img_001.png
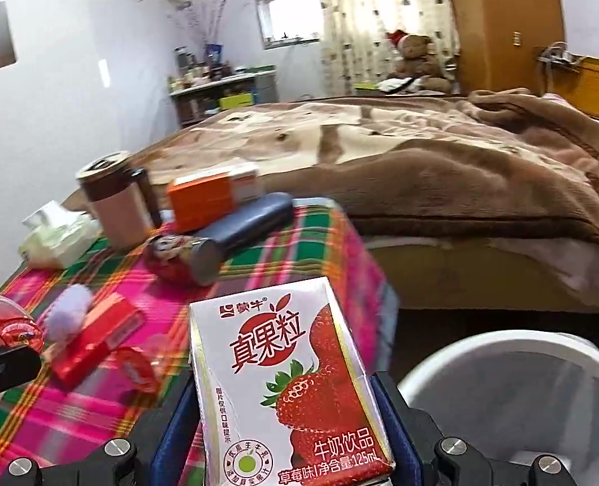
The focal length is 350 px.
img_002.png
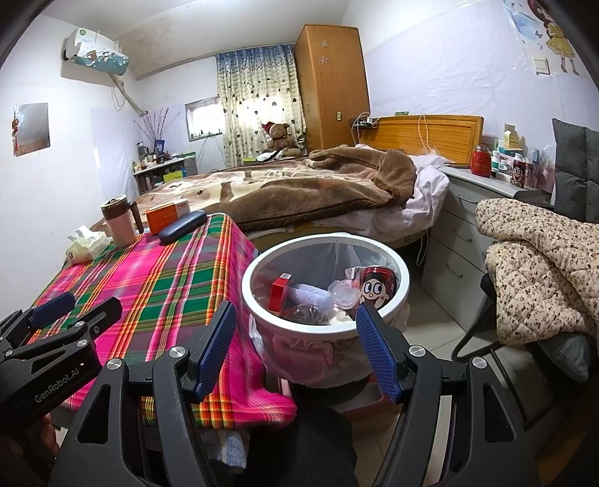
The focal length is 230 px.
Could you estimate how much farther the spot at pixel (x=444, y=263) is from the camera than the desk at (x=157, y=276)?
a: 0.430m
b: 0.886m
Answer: a
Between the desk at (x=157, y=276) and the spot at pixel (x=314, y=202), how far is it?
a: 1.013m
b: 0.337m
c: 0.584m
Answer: c
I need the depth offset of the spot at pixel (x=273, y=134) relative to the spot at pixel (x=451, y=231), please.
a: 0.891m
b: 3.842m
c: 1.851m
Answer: c
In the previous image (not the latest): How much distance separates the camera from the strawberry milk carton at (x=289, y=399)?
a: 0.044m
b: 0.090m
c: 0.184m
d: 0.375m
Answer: b
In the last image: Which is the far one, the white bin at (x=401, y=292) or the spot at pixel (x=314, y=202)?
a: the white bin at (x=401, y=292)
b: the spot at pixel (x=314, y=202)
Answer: b
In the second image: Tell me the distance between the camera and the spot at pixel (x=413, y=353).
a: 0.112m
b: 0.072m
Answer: b
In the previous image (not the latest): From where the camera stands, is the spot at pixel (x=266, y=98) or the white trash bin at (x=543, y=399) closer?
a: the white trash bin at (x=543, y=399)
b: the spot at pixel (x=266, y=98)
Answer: a
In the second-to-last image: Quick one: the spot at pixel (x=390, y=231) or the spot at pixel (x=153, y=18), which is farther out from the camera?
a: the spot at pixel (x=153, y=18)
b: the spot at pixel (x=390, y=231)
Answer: a
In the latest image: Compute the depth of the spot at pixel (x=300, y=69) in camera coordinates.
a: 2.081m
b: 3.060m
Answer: a
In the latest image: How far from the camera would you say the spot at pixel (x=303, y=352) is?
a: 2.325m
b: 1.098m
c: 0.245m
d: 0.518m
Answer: c
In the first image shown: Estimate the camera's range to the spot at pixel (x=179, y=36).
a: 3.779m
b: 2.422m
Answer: b
